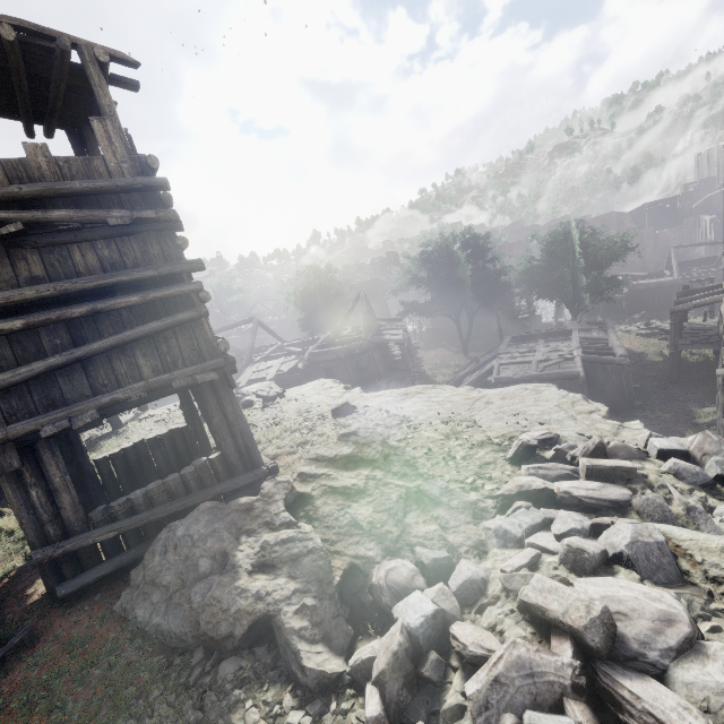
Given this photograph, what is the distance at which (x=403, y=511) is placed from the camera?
16.5 feet

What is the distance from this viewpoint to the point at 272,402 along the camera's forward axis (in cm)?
1394

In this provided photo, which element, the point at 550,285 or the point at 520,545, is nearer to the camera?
the point at 520,545

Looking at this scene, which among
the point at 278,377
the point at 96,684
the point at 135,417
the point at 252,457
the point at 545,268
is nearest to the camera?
the point at 96,684

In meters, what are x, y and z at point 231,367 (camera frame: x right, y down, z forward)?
(-2.65, 0.10, 7.34)

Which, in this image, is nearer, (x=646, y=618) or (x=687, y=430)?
(x=646, y=618)

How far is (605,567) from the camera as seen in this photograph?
377 centimetres

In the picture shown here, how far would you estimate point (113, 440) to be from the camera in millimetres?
13930

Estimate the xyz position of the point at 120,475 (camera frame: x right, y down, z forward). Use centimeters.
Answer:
(-607, 286, 909)

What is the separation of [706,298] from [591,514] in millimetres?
23727

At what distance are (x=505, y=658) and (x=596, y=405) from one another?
6.89m

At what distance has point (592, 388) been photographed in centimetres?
2133

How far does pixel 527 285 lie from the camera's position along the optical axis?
32938 mm

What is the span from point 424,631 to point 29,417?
6336 millimetres

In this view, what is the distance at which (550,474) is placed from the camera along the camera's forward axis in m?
5.57

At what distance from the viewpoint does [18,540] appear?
823 cm

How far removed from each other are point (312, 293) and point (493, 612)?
132 feet

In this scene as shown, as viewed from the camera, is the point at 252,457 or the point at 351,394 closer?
the point at 252,457

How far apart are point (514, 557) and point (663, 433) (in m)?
19.0

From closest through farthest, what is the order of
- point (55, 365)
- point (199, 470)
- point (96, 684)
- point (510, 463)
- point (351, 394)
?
point (96, 684) < point (55, 365) < point (510, 463) < point (199, 470) < point (351, 394)

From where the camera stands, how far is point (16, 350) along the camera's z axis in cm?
549

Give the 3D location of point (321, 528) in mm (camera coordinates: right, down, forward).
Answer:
(-563, 2339, 5074)

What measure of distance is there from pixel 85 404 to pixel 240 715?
4.84 metres
